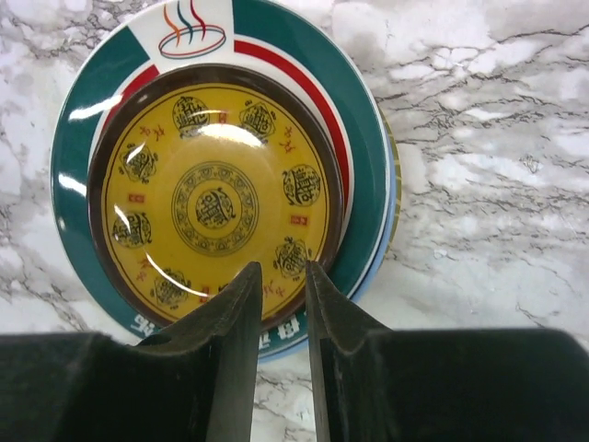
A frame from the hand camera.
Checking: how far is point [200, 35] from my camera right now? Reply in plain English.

The distance from the camera to point [200, 35] is 0.198 m.

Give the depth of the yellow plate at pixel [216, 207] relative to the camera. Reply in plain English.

From the lens, the yellow plate at pixel [216, 207] is about 0.209 m away.

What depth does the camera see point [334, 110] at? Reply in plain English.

The camera sees point [334, 110] at a depth of 0.183 m.

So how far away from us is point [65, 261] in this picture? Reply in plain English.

The z-distance from the camera to point [65, 261] is 0.311 m.

